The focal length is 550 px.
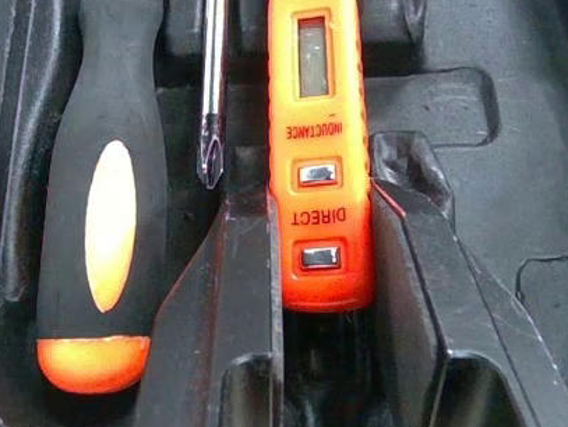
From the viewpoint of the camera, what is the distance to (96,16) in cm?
10.8

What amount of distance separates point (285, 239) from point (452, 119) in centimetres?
5.0

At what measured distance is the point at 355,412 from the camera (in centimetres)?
9.2

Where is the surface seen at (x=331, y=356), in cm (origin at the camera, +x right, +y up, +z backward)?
(0.8, -2.3, -9.2)

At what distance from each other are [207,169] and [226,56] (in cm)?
2.5

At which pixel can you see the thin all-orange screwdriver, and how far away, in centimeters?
(309, 71), 9.4 centimeters

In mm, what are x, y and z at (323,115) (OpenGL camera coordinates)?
(6, 16, -91)

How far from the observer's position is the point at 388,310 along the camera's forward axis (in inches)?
3.11

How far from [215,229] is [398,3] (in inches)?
2.44

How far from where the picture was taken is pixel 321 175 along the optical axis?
0.09m

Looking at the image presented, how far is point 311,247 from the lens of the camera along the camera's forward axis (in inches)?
3.45

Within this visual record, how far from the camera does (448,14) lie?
0.398 ft

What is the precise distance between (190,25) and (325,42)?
33 mm

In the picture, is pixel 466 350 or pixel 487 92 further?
pixel 487 92

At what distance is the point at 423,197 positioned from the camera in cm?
8.8

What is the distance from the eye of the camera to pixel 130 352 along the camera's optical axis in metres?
0.09

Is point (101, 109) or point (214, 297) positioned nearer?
point (214, 297)

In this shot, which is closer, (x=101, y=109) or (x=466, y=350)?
(x=466, y=350)
